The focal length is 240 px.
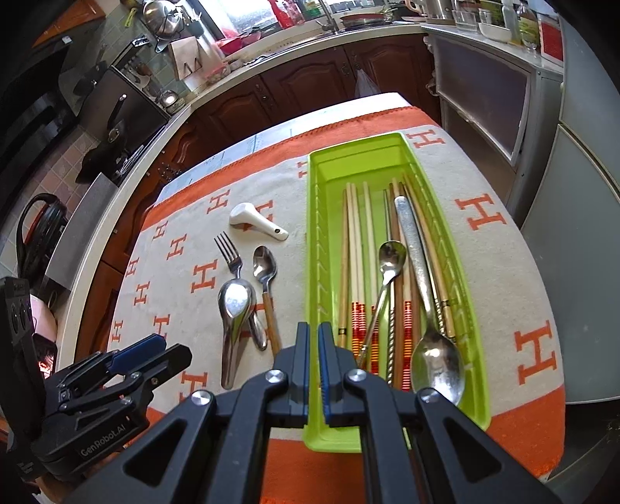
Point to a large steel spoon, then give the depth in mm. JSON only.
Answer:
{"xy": [436, 365], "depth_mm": 134}

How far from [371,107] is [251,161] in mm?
258

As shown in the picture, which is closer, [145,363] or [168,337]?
[145,363]

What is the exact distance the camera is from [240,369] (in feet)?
0.713

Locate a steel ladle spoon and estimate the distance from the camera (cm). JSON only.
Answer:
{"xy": [234, 306], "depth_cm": 22.8}

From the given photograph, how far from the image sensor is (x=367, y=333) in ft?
0.599

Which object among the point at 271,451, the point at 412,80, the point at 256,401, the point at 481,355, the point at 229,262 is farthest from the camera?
the point at 412,80

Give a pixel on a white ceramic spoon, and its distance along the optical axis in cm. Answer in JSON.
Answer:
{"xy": [252, 221], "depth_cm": 29.7}

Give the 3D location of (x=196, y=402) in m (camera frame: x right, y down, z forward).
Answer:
(-0.037, 0.044, 0.061)

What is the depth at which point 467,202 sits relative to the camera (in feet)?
0.690

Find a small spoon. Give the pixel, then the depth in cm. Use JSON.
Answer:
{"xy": [390, 254], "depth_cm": 19.6}

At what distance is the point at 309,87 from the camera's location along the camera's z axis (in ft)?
2.631

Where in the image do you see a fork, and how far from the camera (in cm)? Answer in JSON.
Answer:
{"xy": [229, 250], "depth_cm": 30.5}

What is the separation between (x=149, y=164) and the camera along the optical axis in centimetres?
59.2

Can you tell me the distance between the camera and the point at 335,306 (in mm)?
212

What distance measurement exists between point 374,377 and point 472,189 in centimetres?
24.7

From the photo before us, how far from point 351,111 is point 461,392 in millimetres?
480

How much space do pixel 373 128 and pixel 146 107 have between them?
3.280ft

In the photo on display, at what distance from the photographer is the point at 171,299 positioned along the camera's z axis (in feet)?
1.015

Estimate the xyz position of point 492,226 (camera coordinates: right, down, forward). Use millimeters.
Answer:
(184, -41, 186)

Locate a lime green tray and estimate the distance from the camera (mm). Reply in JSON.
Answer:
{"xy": [316, 248], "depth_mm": 210}

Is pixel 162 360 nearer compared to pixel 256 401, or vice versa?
pixel 256 401

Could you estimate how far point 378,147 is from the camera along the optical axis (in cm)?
25.4
